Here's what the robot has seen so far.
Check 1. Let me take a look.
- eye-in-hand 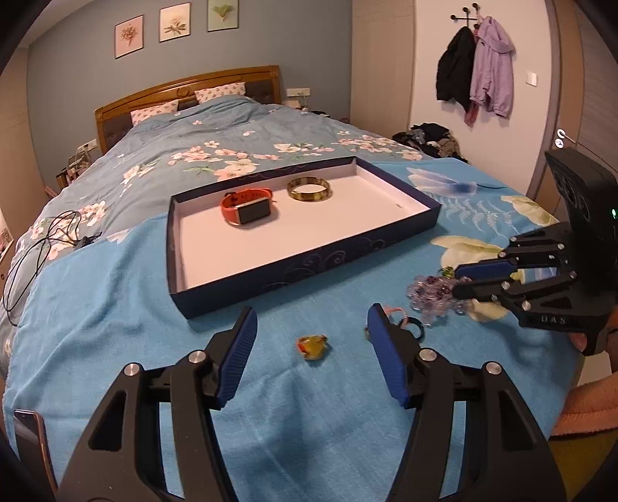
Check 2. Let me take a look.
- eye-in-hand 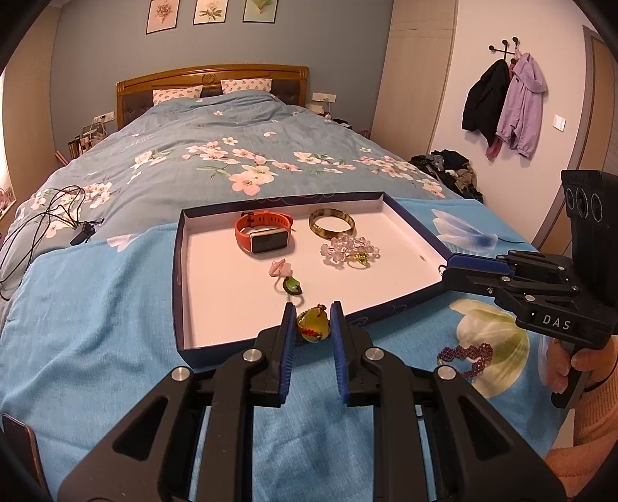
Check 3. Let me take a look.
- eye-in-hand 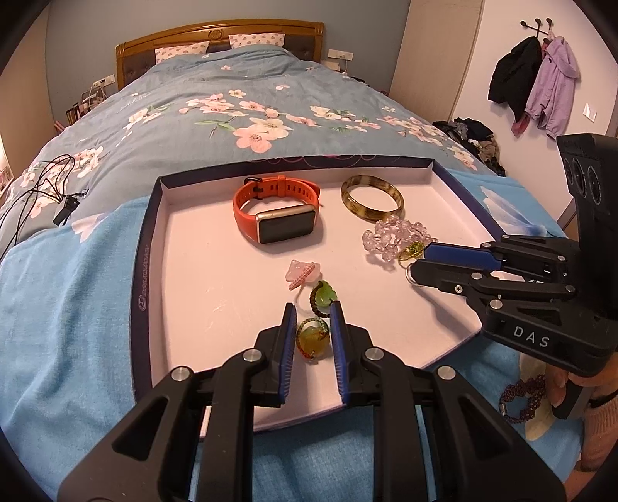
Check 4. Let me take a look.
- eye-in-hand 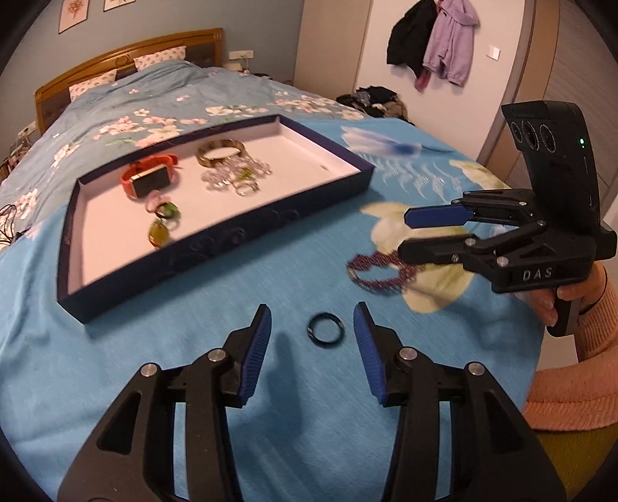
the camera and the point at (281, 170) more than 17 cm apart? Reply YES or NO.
YES
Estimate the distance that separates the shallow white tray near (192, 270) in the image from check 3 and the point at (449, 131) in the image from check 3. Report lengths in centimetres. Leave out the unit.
174.8
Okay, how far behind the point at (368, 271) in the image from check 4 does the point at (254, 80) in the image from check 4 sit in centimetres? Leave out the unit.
83.4
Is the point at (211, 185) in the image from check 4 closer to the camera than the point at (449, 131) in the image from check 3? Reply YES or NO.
YES
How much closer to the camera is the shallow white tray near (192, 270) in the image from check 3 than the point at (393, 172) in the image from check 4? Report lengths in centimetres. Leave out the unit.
14.4
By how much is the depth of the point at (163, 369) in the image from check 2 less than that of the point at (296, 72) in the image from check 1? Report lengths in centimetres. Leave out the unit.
175.9
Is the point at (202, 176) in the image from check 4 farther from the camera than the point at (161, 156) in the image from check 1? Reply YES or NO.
NO
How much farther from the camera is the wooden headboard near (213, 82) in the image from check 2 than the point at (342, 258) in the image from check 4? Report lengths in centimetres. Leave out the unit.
134.8
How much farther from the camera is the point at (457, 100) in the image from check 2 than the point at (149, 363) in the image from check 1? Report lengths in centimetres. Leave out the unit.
119.8
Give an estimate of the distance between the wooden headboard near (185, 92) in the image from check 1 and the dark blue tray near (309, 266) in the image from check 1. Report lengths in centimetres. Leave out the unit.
217.9
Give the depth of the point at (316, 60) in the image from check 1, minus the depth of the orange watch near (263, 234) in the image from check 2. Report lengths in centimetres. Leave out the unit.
163.5
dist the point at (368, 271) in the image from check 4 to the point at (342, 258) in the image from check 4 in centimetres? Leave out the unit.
2.2
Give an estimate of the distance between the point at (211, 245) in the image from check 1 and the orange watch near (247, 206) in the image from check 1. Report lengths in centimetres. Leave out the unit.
6.0
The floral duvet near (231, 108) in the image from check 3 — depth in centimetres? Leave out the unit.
47.7
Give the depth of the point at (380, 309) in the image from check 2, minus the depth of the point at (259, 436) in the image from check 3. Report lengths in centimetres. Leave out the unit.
9.9
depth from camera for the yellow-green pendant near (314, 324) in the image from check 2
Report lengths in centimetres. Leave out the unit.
11.8
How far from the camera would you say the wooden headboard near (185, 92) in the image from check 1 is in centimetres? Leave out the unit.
150.8
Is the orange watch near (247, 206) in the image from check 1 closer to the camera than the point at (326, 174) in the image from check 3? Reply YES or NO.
NO
